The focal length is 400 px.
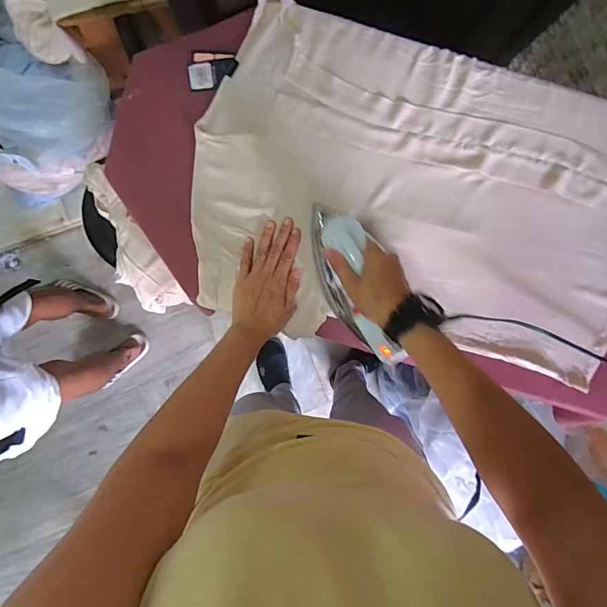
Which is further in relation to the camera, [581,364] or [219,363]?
[581,364]

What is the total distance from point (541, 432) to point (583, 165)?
431 mm

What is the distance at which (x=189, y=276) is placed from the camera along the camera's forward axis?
0.588 meters

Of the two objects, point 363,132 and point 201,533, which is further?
point 363,132

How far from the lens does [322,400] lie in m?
1.398

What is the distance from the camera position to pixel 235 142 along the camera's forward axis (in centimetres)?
57.3

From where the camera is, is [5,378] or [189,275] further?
[5,378]

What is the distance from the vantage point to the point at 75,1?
83.6cm

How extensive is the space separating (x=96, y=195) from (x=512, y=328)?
2.958ft

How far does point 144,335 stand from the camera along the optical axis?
1386mm

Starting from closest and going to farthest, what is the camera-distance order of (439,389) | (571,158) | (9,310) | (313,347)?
(439,389)
(571,158)
(9,310)
(313,347)

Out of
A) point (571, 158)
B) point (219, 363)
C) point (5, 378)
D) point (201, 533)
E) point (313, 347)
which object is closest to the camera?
point (201, 533)

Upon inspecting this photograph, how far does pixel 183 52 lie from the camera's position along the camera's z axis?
56.1 centimetres

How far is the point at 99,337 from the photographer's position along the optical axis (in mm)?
1430

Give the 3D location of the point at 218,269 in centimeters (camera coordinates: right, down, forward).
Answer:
(-12.6, -5.2, 59.0)

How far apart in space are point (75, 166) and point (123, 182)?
72.9 cm

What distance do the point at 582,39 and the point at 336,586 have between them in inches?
41.40

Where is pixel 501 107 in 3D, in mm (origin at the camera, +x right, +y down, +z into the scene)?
(295, -292, 563)

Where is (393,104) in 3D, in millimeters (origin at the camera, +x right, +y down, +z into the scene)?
(133, -296, 564)

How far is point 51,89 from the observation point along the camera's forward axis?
3.287ft

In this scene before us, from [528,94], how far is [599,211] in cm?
20.5

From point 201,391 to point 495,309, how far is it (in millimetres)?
439

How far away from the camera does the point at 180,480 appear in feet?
1.236
